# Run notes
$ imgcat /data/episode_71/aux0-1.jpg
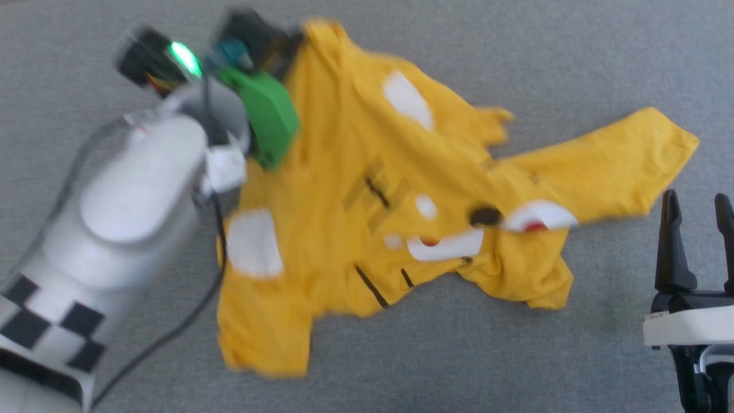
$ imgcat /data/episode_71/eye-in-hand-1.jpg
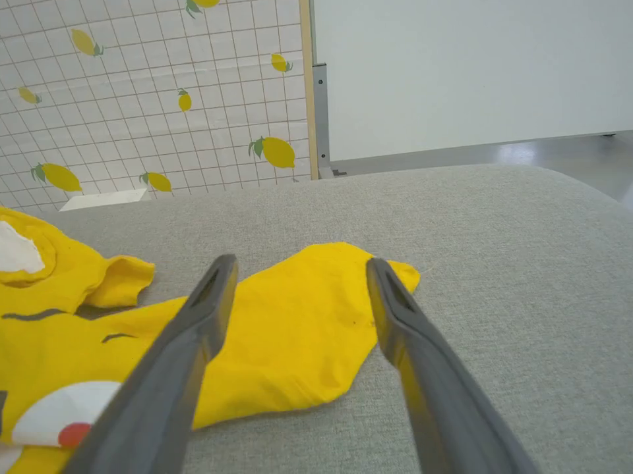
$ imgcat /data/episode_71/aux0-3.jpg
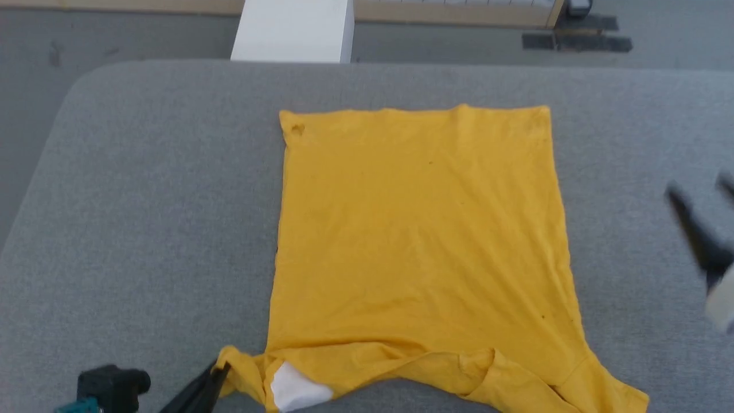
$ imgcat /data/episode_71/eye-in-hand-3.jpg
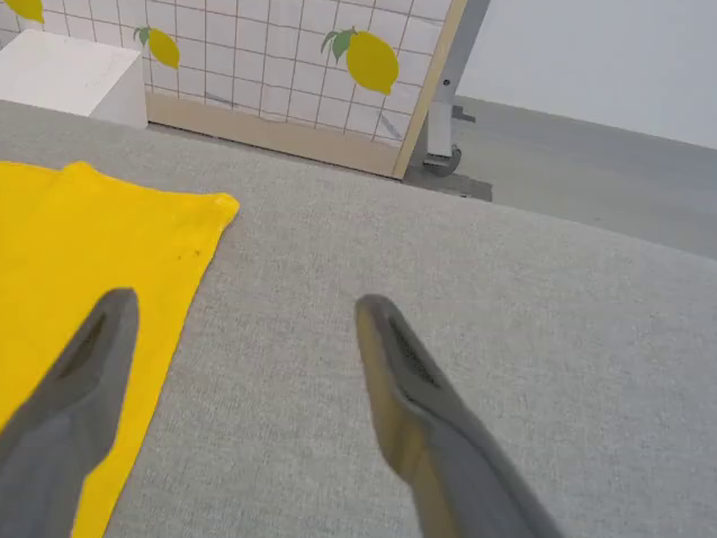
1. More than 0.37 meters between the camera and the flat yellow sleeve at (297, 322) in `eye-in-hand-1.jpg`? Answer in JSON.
{"estimate": false}
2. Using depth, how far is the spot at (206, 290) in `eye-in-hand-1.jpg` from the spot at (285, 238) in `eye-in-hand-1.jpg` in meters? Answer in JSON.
{"estimate_m": 0.192}
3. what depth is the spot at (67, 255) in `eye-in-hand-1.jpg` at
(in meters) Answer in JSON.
{"estimate_m": 0.240}
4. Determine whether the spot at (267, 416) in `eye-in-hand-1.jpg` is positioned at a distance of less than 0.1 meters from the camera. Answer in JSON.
{"estimate": false}
